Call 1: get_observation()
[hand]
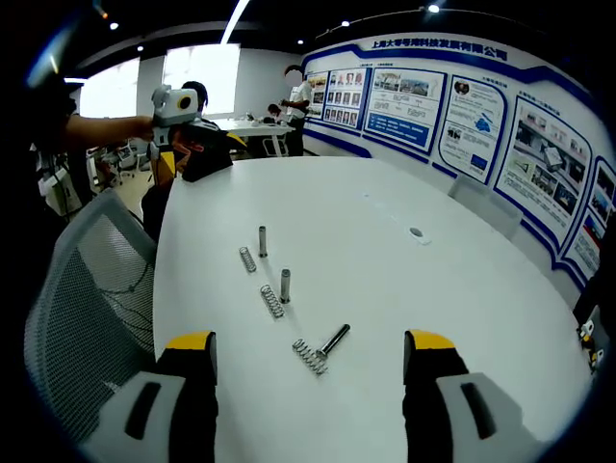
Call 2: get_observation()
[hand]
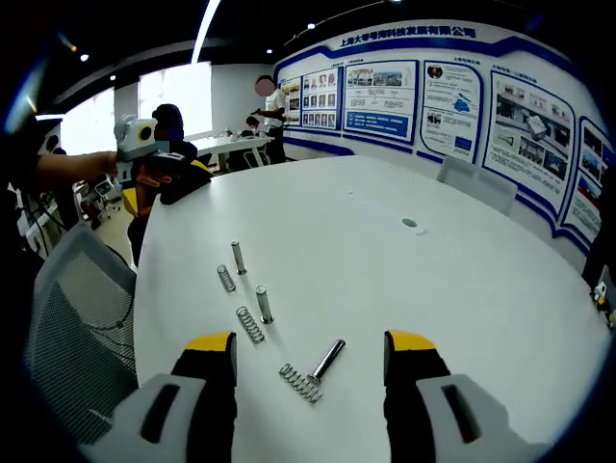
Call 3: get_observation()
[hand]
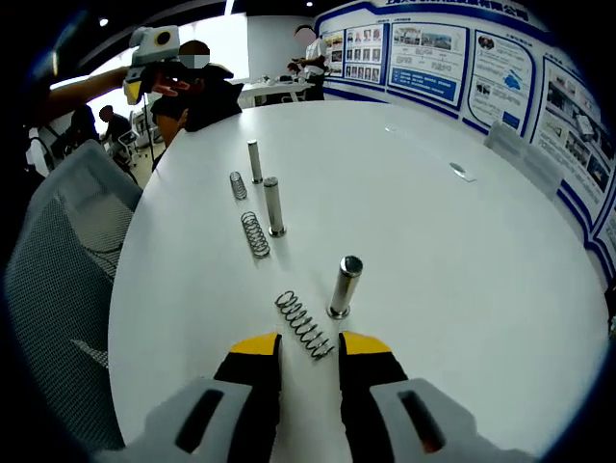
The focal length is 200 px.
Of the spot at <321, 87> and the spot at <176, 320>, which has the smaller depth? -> the spot at <176, 320>
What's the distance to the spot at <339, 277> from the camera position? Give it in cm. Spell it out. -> ten centimetres
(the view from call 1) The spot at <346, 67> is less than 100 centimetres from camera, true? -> no
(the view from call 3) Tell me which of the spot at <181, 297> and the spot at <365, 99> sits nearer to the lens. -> the spot at <181, 297>
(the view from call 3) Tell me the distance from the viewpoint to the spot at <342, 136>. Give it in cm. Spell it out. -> thirty-nine centimetres
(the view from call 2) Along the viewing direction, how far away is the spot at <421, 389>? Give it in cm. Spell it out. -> five centimetres
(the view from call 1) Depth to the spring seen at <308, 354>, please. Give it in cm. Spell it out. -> twenty-two centimetres
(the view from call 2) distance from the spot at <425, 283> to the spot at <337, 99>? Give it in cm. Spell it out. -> three hundred thirteen centimetres
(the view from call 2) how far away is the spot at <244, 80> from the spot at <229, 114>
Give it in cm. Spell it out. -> ninety-three centimetres
